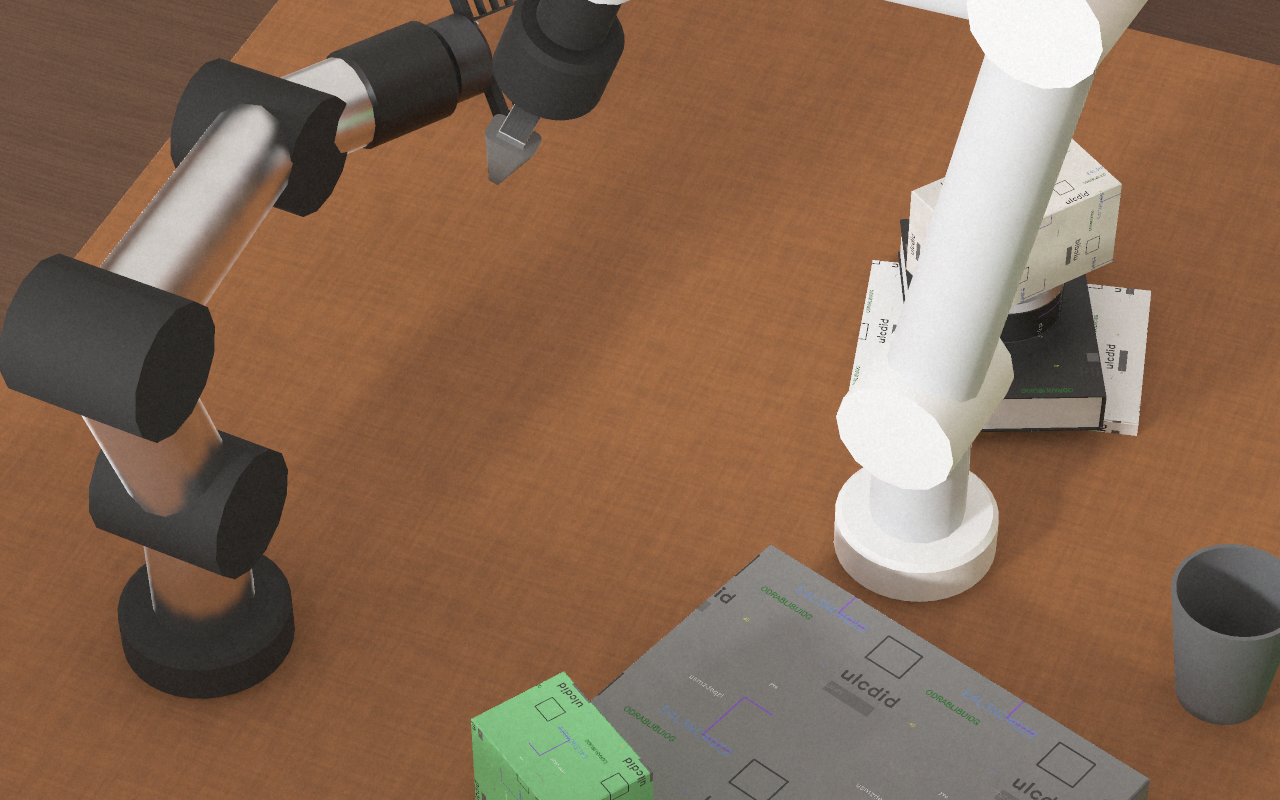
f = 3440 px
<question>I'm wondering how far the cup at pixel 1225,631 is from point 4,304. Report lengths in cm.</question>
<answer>around 152 cm</answer>
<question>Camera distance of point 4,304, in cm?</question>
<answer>around 330 cm</answer>
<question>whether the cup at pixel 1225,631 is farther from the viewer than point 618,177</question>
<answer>no</answer>
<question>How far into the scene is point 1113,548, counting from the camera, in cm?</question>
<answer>around 224 cm</answer>
